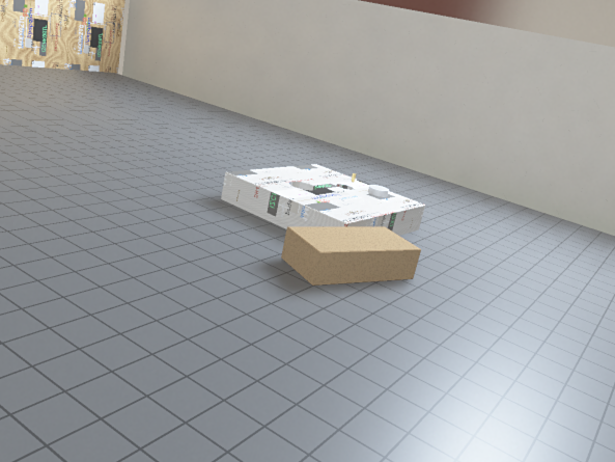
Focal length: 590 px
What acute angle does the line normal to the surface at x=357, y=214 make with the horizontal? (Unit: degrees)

89

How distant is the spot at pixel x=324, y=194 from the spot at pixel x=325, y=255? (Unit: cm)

19.9

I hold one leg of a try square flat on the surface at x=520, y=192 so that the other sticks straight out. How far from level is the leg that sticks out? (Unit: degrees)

0

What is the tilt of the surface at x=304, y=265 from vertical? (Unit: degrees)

0

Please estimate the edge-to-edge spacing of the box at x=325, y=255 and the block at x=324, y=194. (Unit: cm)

0.6

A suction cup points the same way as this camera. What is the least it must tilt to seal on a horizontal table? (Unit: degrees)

71

